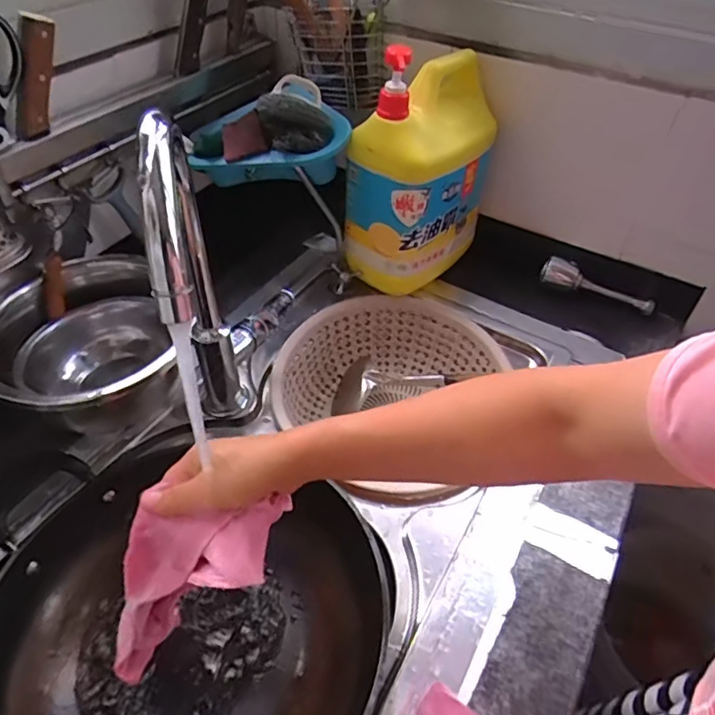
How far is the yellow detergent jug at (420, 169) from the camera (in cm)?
73.8
